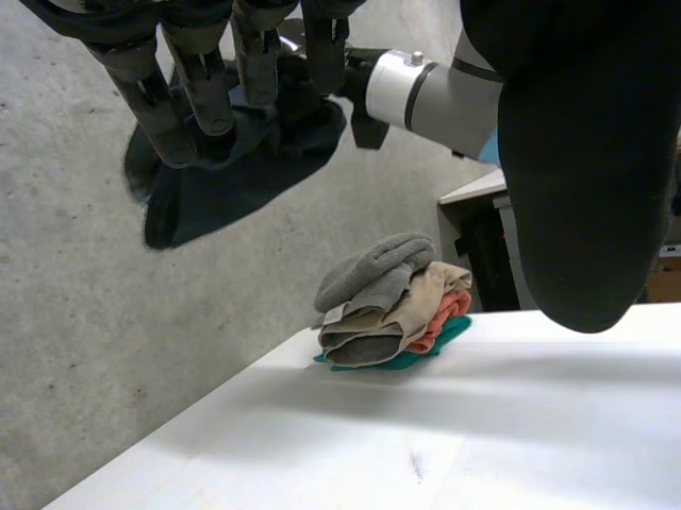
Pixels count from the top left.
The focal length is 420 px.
<question>depth check: the spot at pixel (353, 385) vs the spot at pixel (217, 351), which is farther</question>
<answer>The spot at pixel (217, 351)</answer>
<question>depth check: the spot at pixel (528, 476) vs the spot at pixel (71, 68), which is farther</question>
<answer>The spot at pixel (71, 68)</answer>
<question>depth check: the spot at pixel (609, 358) vs the spot at pixel (401, 32), which is farther</question>
<answer>The spot at pixel (401, 32)</answer>
<question>What depth does the camera see the spot at pixel (565, 406) at in centimetres?</question>
<answer>46.2 centimeters</answer>
